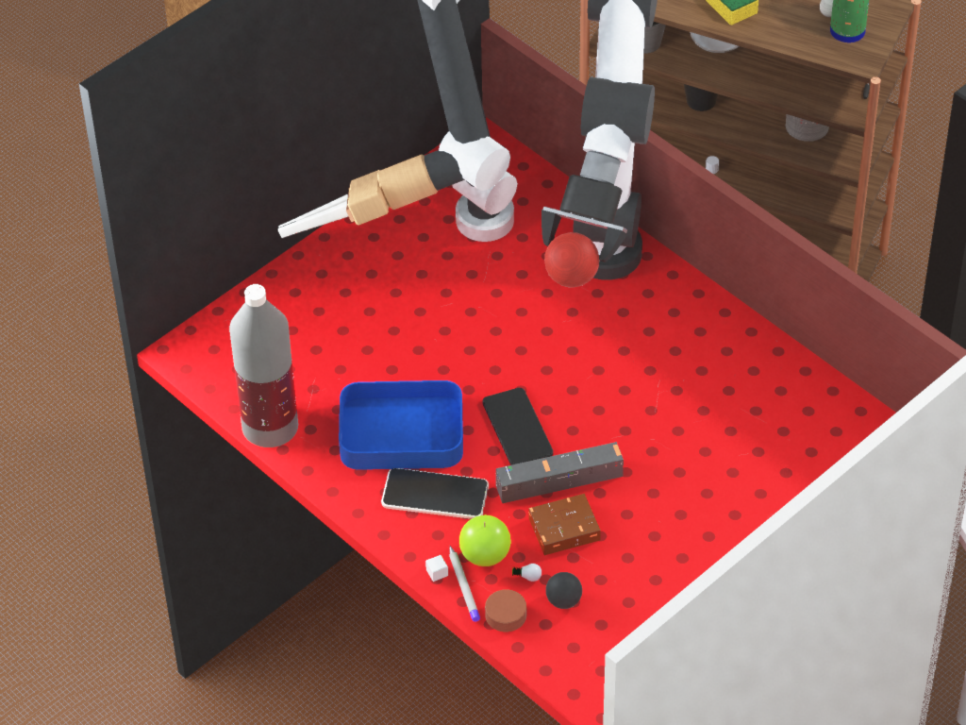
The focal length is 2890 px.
Q1. Work out how far the box at pixel (x=559, y=472) is from the camera's viewpoint.
1) 4.37m 2) 2.36m
A1. 1) 4.37m

Q2. The bulb at pixel (x=528, y=572) — depth?
1) 2.27m 2) 4.28m
A2. 2) 4.28m

Q3. I'm wondering how far the box at pixel (x=559, y=472) is from the bulb at pixel (x=528, y=572).
1) 0.37m 2) 0.18m
A3. 2) 0.18m

Q4. Estimate depth: the point at (x=957, y=318).
1) 2.84m 2) 5.43m
A4. 2) 5.43m

Q5. Find the distance between the marker at pixel (x=464, y=585) and the point at (x=635, y=424).
1) 0.05m 2) 0.10m 3) 0.20m 4) 0.41m
A5. 4) 0.41m

